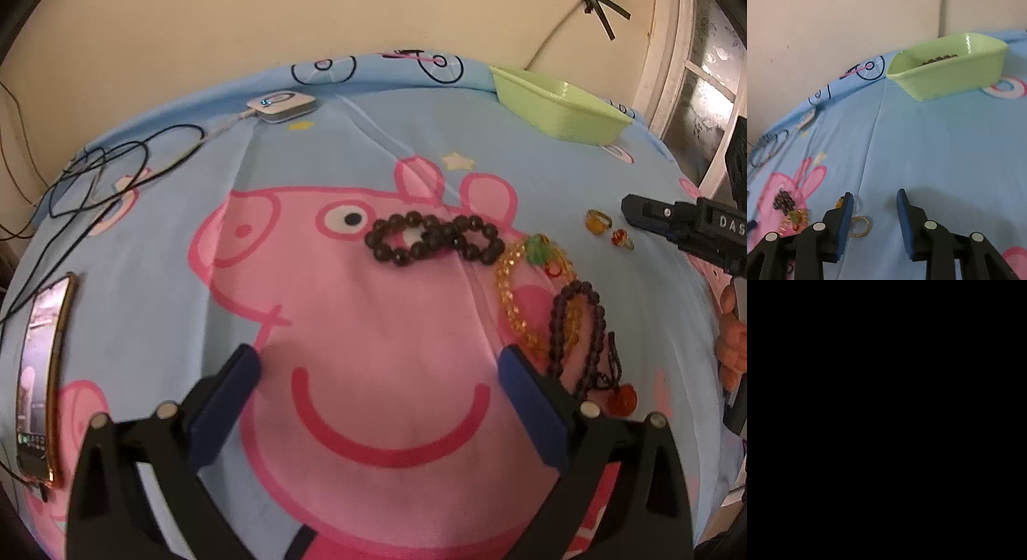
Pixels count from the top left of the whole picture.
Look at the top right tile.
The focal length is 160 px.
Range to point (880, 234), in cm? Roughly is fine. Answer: 11 cm.
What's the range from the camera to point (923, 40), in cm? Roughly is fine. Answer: 30 cm.
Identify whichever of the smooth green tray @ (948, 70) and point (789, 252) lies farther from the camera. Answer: The smooth green tray @ (948, 70).
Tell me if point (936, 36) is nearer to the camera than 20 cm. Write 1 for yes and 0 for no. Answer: 0
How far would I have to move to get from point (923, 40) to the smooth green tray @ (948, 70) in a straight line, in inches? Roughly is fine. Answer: 8 in.
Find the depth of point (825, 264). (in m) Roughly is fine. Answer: 0.10 m.
